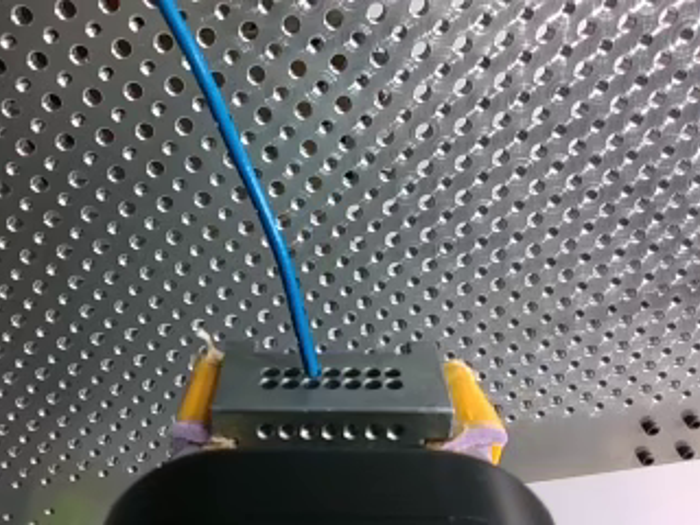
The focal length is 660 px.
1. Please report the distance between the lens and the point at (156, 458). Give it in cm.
roughly 43.9 cm
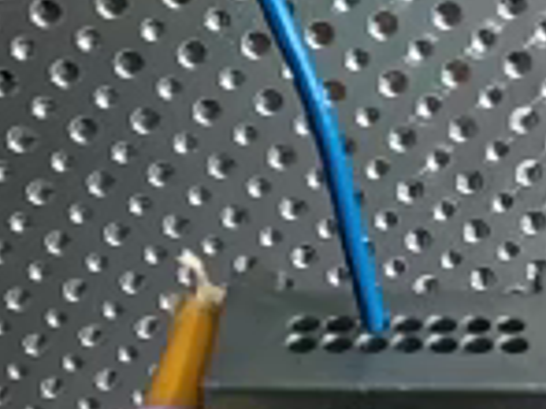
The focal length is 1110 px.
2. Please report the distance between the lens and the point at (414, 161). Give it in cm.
roughly 36.5 cm
